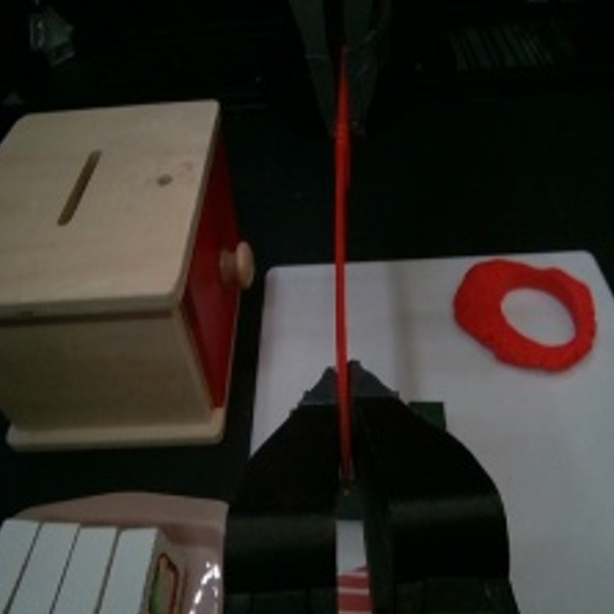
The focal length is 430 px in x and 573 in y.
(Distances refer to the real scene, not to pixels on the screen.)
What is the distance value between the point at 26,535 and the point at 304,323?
7.73 inches

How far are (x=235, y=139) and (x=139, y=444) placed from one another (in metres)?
0.288

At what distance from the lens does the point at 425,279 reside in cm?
34.6

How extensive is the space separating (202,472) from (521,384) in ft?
0.716

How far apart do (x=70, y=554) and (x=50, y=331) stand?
0.290 ft

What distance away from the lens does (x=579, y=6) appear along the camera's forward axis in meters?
0.612

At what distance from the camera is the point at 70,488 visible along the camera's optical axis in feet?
0.911

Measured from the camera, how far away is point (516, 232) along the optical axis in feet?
1.218

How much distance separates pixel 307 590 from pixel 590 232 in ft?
1.290

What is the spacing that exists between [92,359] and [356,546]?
17.2 cm

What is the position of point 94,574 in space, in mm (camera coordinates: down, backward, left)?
(99, -211, 104)

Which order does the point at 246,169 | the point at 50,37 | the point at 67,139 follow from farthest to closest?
the point at 50,37 > the point at 246,169 > the point at 67,139

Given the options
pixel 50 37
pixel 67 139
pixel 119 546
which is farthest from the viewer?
pixel 50 37

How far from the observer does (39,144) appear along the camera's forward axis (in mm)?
308

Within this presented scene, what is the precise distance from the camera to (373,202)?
40.7 cm

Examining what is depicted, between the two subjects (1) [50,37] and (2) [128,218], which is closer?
(2) [128,218]

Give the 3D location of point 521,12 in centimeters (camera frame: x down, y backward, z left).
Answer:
(-32.5, -62.7, -31.6)

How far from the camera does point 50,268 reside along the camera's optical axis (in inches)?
9.21

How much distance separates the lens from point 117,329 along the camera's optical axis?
23.6 centimetres

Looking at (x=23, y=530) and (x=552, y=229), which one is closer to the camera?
(x=23, y=530)

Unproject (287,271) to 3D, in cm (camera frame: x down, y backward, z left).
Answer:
(-2.2, -36.3, 1.6)

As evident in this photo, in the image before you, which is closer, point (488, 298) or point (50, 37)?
point (488, 298)

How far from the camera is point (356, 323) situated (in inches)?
12.87
